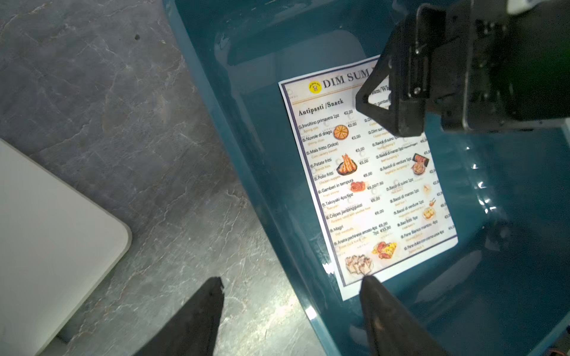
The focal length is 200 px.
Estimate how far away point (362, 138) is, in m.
0.206
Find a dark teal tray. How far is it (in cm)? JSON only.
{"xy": [487, 295], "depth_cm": 18.2}
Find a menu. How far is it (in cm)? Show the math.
Pixel: (381, 206)
Opposite edges: (339, 66), (401, 272)
Size in pixels = √((401 - 339)² + (272 - 66)²) = 215 px
Real size ≈ 20.7 cm
Depth = focal length × real size / size in pixels = 200 × 20.7 / 215 = 19.3 cm
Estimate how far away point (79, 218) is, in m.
0.165
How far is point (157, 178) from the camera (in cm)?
18.2
